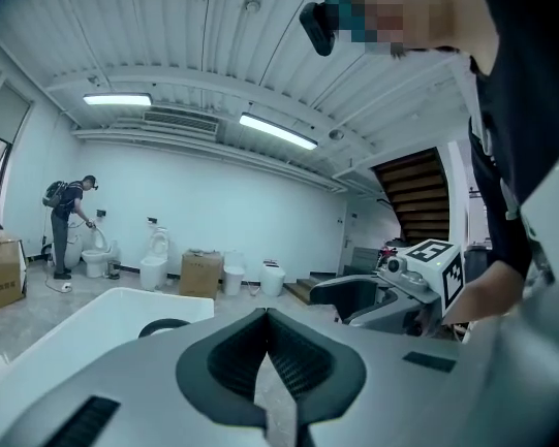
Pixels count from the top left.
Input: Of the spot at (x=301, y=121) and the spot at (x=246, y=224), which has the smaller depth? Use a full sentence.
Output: When the spot at (x=301, y=121) and the spot at (x=246, y=224) are compared by distance to the camera, the closer is the spot at (x=301, y=121).
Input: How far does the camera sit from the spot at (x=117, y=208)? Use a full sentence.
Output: In camera coordinates, the spot at (x=117, y=208) has a depth of 2.11 m.
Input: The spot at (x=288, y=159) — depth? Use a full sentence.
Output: Looking through the camera, the spot at (x=288, y=159) is about 3.25 m away.
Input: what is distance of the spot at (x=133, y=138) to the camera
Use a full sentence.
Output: The picture puts the spot at (x=133, y=138) at a depth of 1.94 m.
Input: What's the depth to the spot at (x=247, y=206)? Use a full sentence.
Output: The camera's distance to the spot at (x=247, y=206) comes out to 3.17 m.
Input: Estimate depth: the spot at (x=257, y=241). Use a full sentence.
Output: The distance from the camera to the spot at (x=257, y=241) is 3.25 m.
